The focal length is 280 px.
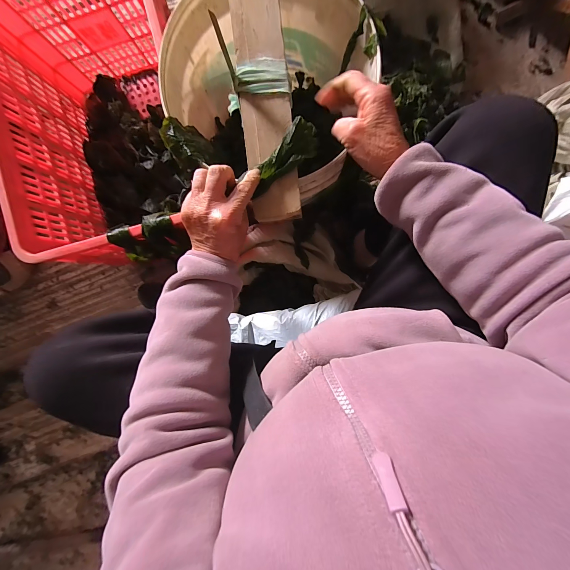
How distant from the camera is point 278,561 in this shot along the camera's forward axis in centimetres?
12.7

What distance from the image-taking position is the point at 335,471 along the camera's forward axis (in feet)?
0.476

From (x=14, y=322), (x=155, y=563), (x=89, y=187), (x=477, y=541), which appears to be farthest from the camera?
(x=14, y=322)

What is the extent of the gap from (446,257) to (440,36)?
817mm

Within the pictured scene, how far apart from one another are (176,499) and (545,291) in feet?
1.095

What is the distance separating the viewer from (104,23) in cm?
62.1

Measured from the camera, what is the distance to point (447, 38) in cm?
73.7

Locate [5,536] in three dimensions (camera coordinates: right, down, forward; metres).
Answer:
(-0.811, 0.731, 0.808)

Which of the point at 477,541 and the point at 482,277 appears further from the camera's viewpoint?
the point at 482,277

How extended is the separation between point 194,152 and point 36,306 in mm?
716

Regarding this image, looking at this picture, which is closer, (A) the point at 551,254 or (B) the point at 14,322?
(A) the point at 551,254

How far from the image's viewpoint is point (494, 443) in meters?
0.123

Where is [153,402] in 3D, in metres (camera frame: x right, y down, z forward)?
(-0.122, 0.109, 0.258)

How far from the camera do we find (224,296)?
322mm

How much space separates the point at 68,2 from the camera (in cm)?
57.3

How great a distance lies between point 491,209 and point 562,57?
1.027m

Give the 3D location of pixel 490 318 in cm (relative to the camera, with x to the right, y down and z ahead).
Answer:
(20.4, 3.3, 27.7)

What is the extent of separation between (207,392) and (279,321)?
21.7 centimetres

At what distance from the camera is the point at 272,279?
59.5cm

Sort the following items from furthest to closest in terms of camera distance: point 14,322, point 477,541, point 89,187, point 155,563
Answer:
point 14,322
point 89,187
point 155,563
point 477,541

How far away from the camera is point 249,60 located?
337 mm

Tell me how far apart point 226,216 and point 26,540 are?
1.190 metres
